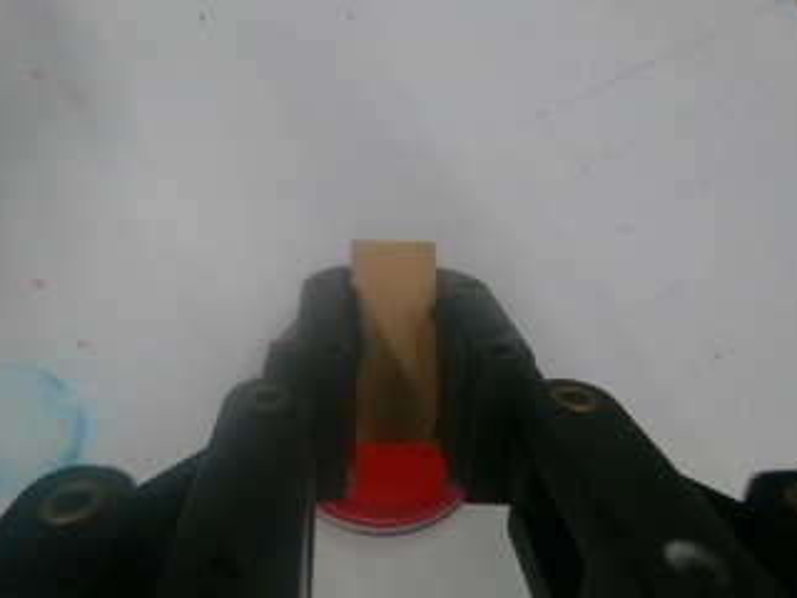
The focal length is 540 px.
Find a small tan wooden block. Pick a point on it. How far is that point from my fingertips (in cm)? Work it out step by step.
Where the fingertips would meet: pixel (387, 330), depth ≈ 11.2 cm
Small tan wooden block: pixel (392, 267), depth ≈ 9.7 cm
Forward = object depth - fingertip depth = 9.7 - 11.2 = -1.5 cm
Right of the fingertips ≈ 0.0 cm
Down from the fingertips ≈ -1.2 cm
Distance = √(forward² + right² + down²) = √((-1.5)² + 0.0² + (-1.2)²) = 1.9 cm
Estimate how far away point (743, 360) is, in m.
0.205
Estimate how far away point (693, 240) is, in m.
0.218
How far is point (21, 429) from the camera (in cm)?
18.0
